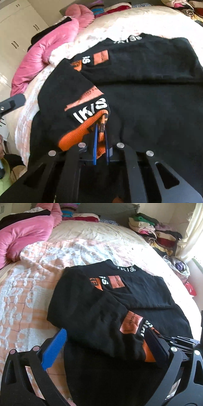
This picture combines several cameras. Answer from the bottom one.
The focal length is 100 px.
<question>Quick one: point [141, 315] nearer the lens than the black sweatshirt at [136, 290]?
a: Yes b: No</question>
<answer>a</answer>
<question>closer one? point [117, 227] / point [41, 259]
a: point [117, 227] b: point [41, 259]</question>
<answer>b</answer>
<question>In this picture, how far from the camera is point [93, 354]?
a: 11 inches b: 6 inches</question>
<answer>b</answer>
